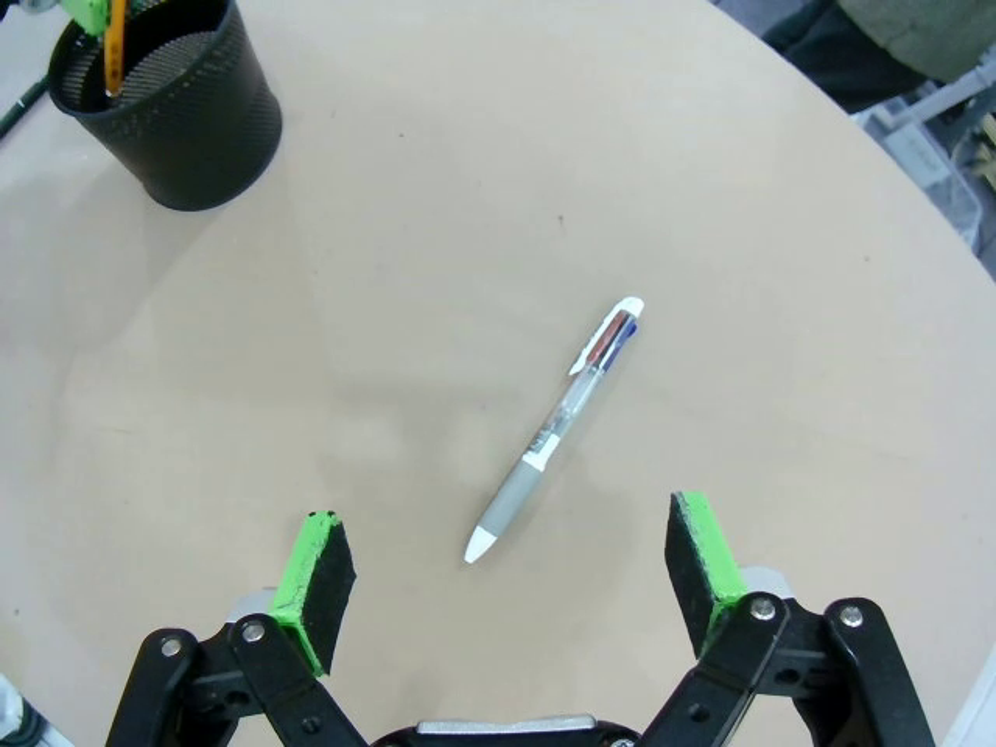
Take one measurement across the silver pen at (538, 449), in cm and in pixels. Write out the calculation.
Actual span ~ 14.1 cm
Edges: (467, 562), (635, 298)
Span in pixels = sqrt((635 - 467)**2 + (562 - 298)**2) = 313 px
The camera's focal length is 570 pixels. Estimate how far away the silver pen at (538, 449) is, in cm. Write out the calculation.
Depth = focal length * actual span / span in pixels = 570 * 14.1 / 313 = 25.7 cm
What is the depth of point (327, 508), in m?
0.235
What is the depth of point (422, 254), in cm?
25.1
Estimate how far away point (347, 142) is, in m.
0.251
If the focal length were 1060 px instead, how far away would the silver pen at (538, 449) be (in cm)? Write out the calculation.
Depth = focal length * actual span / span in pixels = 1060 * 14.1 / 313 = 47.8 cm
